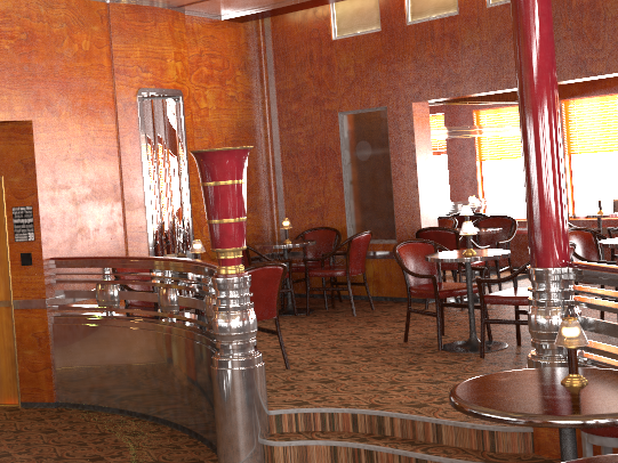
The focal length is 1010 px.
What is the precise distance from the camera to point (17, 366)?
8551 mm

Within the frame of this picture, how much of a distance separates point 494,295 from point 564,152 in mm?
5378

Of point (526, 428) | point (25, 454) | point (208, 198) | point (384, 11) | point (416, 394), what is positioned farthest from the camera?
point (384, 11)

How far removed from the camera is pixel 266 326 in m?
9.64

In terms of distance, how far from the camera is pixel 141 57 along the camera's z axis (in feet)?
31.2

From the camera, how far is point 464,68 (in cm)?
991

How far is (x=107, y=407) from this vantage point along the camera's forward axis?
8207mm

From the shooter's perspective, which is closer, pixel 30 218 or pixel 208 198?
pixel 208 198

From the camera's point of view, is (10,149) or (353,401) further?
(10,149)

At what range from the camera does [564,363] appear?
17.9 feet

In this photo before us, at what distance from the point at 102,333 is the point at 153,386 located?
0.72 metres

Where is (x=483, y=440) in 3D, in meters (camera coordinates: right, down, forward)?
(0.93, 1.13, 5.68)

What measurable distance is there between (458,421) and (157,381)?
2767 mm

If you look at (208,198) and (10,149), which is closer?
(208,198)

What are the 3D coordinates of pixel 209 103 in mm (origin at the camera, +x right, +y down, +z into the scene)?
(-1053, -1365, 10667)

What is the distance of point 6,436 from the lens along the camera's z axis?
25.0ft

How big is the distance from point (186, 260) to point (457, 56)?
403 cm

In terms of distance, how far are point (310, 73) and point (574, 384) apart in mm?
7675

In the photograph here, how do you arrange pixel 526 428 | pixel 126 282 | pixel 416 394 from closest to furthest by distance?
pixel 526 428 < pixel 416 394 < pixel 126 282

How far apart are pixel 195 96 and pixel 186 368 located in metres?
3.97

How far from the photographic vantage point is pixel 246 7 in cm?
1053

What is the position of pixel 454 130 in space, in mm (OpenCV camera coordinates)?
(1556, -1097, 11135)

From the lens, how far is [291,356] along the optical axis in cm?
805
